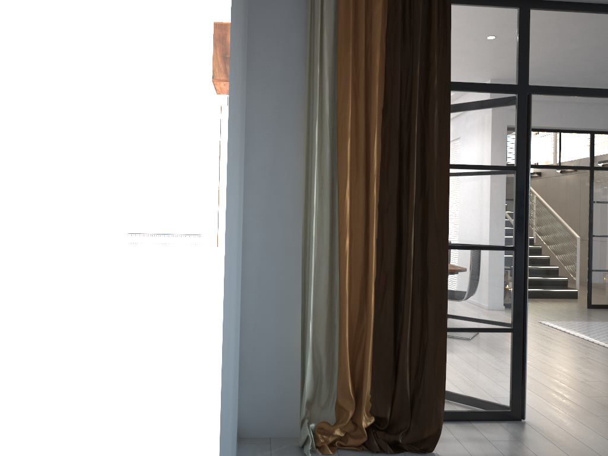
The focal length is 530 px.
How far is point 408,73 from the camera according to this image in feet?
9.93

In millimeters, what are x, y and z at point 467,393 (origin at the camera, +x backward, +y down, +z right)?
(-3342, 1137, 1039)

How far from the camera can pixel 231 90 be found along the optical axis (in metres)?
1.63

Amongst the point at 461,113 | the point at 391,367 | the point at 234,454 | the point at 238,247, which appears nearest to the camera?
the point at 238,247

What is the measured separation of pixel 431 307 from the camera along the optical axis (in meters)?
2.90

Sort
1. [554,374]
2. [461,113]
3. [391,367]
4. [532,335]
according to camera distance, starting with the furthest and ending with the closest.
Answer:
1. [532,335]
2. [554,374]
3. [461,113]
4. [391,367]

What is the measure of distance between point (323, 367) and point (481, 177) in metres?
1.55

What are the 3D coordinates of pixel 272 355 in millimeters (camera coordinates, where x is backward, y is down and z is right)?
(-3022, 814, -182)

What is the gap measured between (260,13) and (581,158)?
6.69 m

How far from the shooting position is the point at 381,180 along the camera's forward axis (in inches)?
118

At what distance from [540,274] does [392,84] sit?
7.78 metres

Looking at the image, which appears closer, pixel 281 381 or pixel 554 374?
pixel 281 381

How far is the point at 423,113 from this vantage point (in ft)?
9.85

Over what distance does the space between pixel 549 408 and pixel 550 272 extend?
6.58 metres

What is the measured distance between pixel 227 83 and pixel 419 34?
1979 millimetres

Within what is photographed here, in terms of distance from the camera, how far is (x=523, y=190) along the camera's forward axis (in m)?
3.37

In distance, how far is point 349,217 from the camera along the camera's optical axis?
2.95m

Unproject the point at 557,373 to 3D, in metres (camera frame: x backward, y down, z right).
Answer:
(-4.46, 1.35, 2.15)

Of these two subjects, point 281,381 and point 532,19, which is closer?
point 281,381

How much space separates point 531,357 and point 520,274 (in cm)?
204

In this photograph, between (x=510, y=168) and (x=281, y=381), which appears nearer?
(x=281, y=381)

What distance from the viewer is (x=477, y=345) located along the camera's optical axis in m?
3.35

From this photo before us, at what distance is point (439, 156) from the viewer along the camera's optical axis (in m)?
2.95
